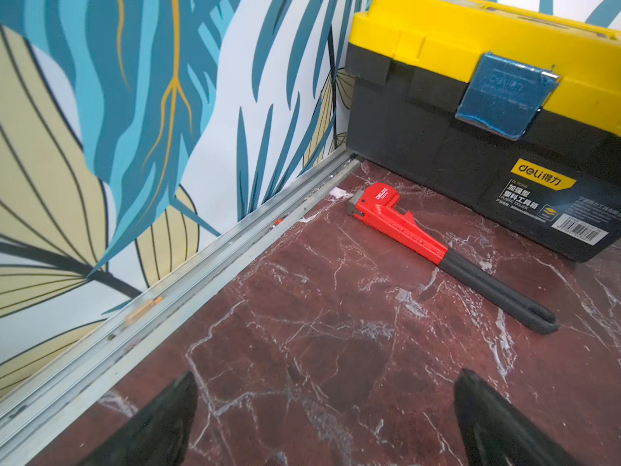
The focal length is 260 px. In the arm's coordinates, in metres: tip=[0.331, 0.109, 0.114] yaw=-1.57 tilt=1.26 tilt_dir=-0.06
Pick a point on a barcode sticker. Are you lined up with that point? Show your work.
Barcode sticker: pixel (570, 225)
Going straight down, the gripper lands at: (297, 436)
Offset right in the image: about 0.278 m
Offset up in the image: about 0.173 m
Image right, in the arm's axes = (cos(yaw), sin(yaw)) = (cos(-1.57), sin(-1.57)) = (0.001, -1.000)
Image up, in the arm's axes = (-sin(yaw), cos(yaw)) = (1.000, 0.001)
Move = offset right * image right + offset up * image up = 0.278 * (0.001, -1.000) + 0.173 * (1.000, 0.001) = (0.173, -0.278) m
Goal = tip + move = (0.331, 0.109) + (0.173, -0.278) = (0.504, -0.169) m
Length of the move = sqrt(0.173^2 + (-0.278)^2) = 0.327 m
Lined up (within 0.02 m)? 0.327 >= 0.02, so no
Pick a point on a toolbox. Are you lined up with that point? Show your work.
Toolbox: pixel (534, 113)
Going straight down, the gripper lands at: (297, 436)
Offset right in the image: about 0.189 m
Offset up in the image: about 0.211 m
Image right, in the arm's axes = (cos(yaw), sin(yaw)) = (cos(-1.57), sin(-1.57)) = (0.001, -1.000)
Image up, in the arm's axes = (-sin(yaw), cos(yaw)) = (1.000, 0.001)
Move = offset right * image right + offset up * image up = 0.189 * (0.001, -1.000) + 0.211 * (1.000, 0.001) = (0.211, -0.189) m
Goal = tip + move = (0.331, 0.109) + (0.211, -0.189) = (0.542, -0.080) m
Length of the move = sqrt(0.211^2 + (-0.189)^2) = 0.283 m
Lined up (within 0.02 m)? 0.283 >= 0.02, so no
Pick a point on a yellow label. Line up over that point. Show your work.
Yellow label: pixel (526, 169)
Going straight down, the gripper lands at: (297, 436)
Offset right in the image: about 0.220 m
Offset up in the image: about 0.210 m
Image right, in the arm's axes = (cos(yaw), sin(yaw)) = (cos(-1.57), sin(-1.57)) = (0.001, -1.000)
Image up, in the arm's axes = (-sin(yaw), cos(yaw)) = (1.000, 0.001)
Move = offset right * image right + offset up * image up = 0.220 * (0.001, -1.000) + 0.210 * (1.000, 0.001) = (0.210, -0.220) m
Goal = tip + move = (0.331, 0.109) + (0.210, -0.220) = (0.541, -0.111) m
Length of the move = sqrt(0.210^2 + (-0.220)^2) = 0.304 m
Lined up before moving (within 0.02 m)? 0.304 >= 0.02, so no
